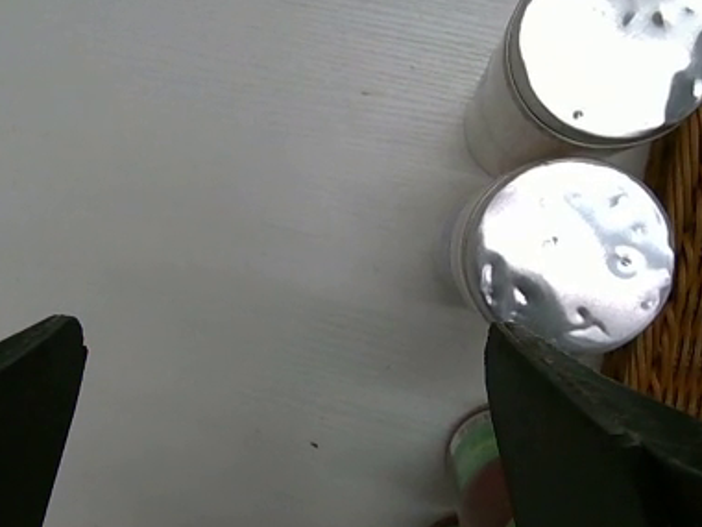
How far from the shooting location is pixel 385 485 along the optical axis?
0.362 metres

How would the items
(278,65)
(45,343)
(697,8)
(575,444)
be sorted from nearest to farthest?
(575,444), (45,343), (697,8), (278,65)

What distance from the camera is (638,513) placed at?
0.266 feet

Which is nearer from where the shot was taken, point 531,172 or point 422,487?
point 531,172

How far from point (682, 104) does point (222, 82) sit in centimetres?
22.6

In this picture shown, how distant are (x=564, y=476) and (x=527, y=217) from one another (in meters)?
0.114

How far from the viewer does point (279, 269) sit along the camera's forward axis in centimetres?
36.2

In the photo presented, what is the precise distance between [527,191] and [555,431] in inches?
4.37

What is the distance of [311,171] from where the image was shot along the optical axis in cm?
35.9

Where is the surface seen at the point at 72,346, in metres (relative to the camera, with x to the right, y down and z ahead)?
(-0.057, 0.017, 0.144)

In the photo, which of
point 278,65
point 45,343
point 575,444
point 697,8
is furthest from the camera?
point 278,65

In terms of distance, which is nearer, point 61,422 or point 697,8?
point 61,422

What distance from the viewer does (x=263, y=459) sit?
36.6cm

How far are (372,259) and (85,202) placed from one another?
0.150 m

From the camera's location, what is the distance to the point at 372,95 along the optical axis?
35.7 centimetres

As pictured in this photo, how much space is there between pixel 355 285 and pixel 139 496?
0.157 metres

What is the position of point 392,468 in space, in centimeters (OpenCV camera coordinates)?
(2.0, 10.1, 36.2)

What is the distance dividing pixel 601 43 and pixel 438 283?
0.170 m

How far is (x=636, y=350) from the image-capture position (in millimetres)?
295

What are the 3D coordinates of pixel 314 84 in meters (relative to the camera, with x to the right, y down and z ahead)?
(-0.018, -0.089, 0.358)

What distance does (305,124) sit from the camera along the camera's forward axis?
0.359m

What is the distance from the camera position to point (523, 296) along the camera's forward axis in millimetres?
208
